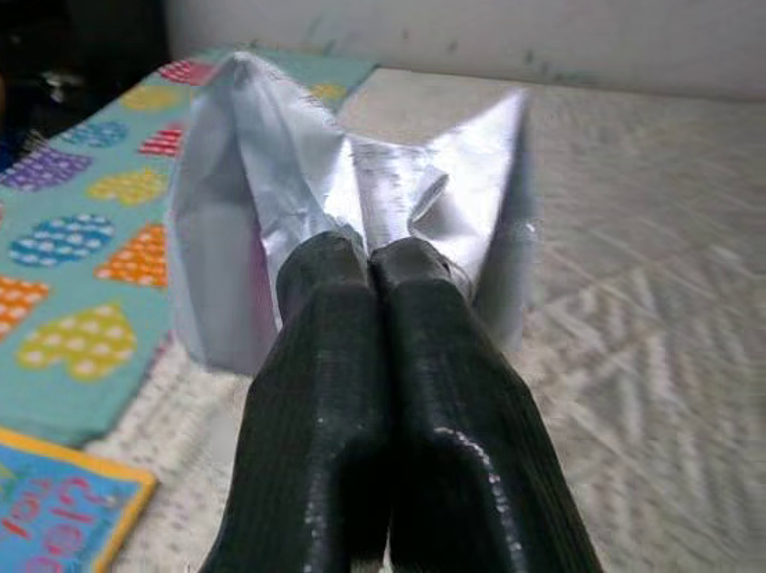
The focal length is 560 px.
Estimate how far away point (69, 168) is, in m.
0.967
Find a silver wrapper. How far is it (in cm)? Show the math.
Location: (243, 205)
Endpoints: (168, 203), (528, 253)
Apparent size = √((528 - 168)² + (253 - 203)²) = 363 px
True size ≈ 8.1 cm
Depth = focal length · true size / apparent size = 560 · 8.1 / 363 = 12.5 cm
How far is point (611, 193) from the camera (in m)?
0.902
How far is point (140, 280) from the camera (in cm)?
71.9
